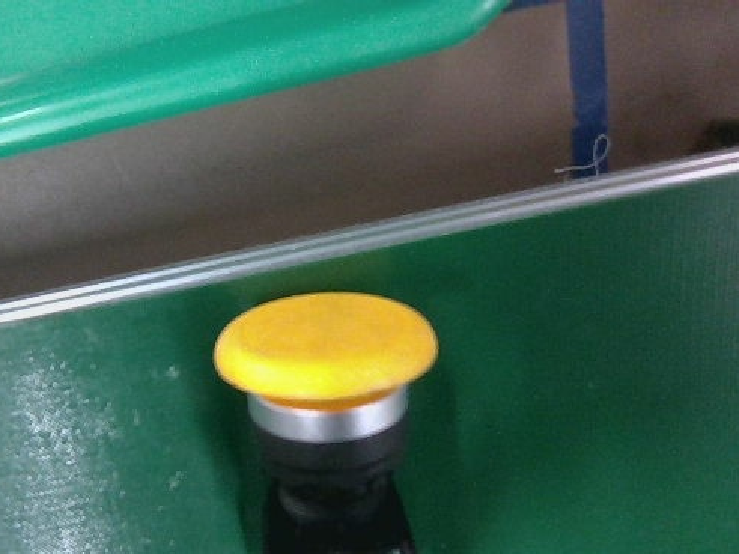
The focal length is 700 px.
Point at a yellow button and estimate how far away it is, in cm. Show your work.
Location: (336, 350)
Edge pixels: (215, 350), (437, 350)
Size in the image = 437 - 215 = 222 px
True size ≈ 4.1 cm
Distance = focal length · true size / size in the image = 700 · 4.1 / 222 = 12.9 cm
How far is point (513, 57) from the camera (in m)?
0.193
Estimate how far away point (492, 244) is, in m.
0.139
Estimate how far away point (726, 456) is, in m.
0.153
